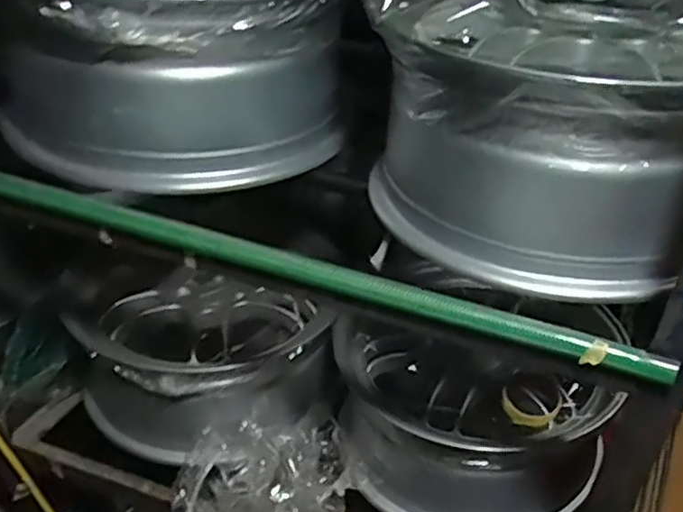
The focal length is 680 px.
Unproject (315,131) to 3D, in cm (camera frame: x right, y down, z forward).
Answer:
(-3.2, -17.2, 98.8)

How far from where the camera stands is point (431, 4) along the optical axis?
784mm

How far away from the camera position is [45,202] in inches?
30.80

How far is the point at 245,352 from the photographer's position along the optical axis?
110.6 cm

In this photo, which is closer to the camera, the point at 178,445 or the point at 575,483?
the point at 575,483

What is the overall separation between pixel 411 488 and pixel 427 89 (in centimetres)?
61.8

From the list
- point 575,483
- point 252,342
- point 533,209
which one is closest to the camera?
point 533,209

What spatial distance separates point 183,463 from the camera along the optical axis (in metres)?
1.102

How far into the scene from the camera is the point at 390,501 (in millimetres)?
1038

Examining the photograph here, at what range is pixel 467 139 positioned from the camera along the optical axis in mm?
648

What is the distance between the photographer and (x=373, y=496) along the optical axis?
3.432 feet

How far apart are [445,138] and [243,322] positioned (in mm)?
564

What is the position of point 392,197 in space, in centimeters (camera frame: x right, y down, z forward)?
(6.0, -6.4, 78.1)

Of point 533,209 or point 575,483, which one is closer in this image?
point 533,209

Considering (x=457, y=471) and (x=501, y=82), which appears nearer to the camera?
(x=501, y=82)

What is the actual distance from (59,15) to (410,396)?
2.075ft

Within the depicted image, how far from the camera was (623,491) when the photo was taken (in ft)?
2.187

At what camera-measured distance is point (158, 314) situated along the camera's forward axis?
3.873 ft

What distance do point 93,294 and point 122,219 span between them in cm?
59.1

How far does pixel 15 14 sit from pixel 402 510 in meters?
0.820

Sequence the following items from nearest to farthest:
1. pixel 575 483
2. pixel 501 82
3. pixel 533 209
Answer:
pixel 501 82
pixel 533 209
pixel 575 483

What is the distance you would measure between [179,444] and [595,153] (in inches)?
33.25

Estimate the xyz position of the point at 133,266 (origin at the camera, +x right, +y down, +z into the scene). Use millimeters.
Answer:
(-371, 24, 1296)
